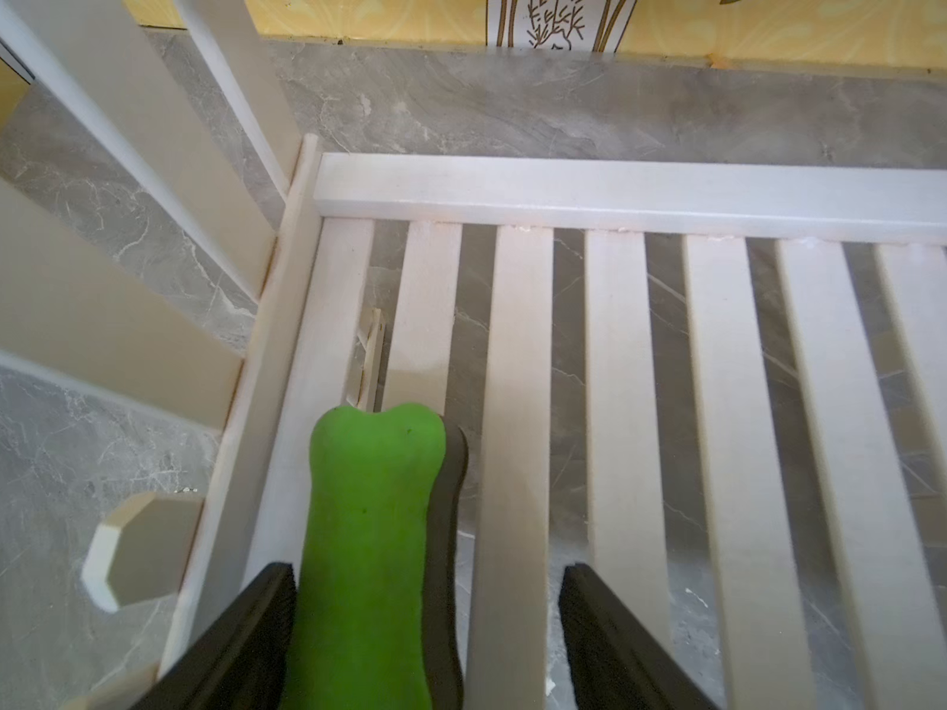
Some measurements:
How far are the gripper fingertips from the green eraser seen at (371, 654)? approximately 1.8 cm
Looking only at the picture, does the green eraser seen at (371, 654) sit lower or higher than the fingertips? lower
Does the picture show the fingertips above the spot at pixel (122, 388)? no
